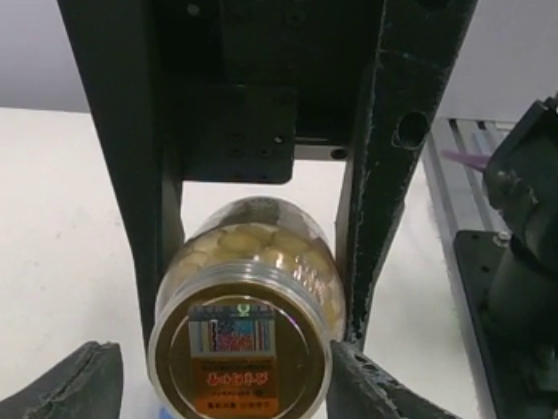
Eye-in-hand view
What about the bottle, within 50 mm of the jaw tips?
yes

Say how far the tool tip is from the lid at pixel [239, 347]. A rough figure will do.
13 mm

